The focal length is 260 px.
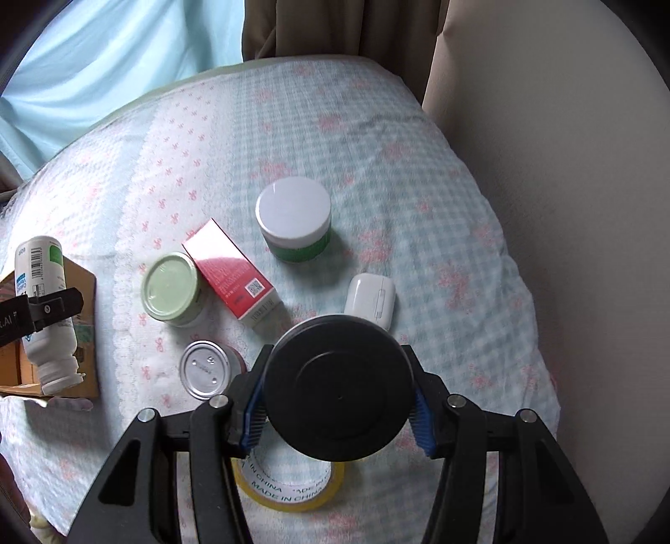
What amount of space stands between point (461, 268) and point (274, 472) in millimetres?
286

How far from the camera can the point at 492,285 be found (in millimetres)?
256

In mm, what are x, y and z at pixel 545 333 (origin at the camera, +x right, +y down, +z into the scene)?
(386, 86, 348)

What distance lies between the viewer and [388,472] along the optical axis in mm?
188

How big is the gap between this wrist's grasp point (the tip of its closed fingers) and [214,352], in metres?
0.122

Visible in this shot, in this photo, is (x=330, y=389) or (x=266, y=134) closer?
(x=330, y=389)

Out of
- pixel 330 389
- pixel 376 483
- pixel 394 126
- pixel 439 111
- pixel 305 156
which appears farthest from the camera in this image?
pixel 439 111

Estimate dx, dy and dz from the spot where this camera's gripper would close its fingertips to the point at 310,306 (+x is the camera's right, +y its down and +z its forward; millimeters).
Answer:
(-24, -17, 114)

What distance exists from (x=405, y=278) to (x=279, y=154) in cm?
22.4

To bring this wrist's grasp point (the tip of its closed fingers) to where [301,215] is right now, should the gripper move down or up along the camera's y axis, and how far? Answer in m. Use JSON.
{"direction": "up", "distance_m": 0.098}

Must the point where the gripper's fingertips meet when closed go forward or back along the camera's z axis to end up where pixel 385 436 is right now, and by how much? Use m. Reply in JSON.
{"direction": "back", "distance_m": 0.052}

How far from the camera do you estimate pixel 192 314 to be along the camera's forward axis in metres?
0.212

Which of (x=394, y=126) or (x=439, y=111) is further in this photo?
(x=439, y=111)

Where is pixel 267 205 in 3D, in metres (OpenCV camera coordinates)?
(-0.061, -0.073, 0.217)

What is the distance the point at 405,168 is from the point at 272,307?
0.240 meters

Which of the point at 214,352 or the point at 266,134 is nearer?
the point at 214,352

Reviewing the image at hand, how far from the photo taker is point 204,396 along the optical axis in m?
0.181

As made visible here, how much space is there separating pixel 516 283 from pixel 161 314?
1.307 ft

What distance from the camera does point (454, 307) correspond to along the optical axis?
245 millimetres

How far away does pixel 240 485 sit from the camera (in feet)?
0.499

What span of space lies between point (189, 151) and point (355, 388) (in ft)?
1.295

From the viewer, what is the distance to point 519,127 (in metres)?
0.315

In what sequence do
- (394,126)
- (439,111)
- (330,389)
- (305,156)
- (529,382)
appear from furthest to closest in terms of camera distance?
1. (439,111)
2. (394,126)
3. (305,156)
4. (529,382)
5. (330,389)

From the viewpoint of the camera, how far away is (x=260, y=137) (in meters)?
0.310

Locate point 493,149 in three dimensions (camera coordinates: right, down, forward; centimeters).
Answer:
(33.0, -28.7, 40.4)

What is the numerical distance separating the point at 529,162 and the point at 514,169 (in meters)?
0.042

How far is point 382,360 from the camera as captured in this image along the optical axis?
0.267 feet
